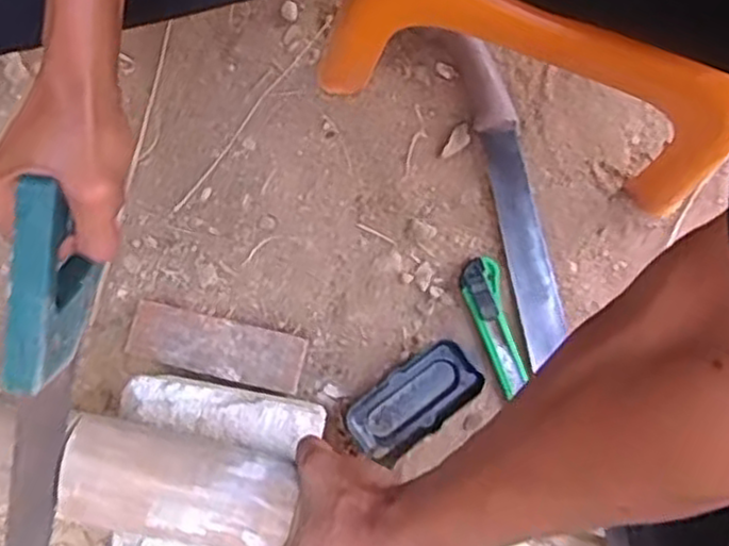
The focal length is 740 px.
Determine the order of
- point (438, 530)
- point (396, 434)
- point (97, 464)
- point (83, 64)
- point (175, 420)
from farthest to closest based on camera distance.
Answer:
point (396, 434) → point (175, 420) → point (97, 464) → point (438, 530) → point (83, 64)

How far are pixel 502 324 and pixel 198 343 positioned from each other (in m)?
0.24

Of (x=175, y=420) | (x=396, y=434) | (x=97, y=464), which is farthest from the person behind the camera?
(x=396, y=434)

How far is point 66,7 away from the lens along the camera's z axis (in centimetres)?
33.5

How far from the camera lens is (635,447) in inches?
10.46

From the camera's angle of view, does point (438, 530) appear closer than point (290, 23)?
Yes

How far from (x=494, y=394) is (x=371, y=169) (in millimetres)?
207

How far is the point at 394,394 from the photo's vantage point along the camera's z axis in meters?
0.61

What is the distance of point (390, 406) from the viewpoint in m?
0.61

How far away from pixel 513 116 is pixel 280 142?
0.653 ft

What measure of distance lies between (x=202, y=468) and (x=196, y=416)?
0.211ft

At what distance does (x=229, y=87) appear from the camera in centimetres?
63.8

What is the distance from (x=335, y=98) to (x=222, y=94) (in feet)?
0.33

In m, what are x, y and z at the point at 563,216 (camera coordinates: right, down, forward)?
(0.163, -0.052, 0.636)

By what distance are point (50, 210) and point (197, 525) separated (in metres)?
0.21

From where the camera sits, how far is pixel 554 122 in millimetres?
647

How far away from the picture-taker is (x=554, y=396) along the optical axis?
0.30m

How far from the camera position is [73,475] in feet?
1.44

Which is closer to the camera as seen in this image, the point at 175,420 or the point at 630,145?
the point at 175,420

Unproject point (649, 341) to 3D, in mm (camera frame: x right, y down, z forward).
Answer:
(94, 21, 263)

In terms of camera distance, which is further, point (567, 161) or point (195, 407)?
point (567, 161)

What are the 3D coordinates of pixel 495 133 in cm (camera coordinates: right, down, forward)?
(10.8, -12.2, 63.1)

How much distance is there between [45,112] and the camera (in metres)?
0.35
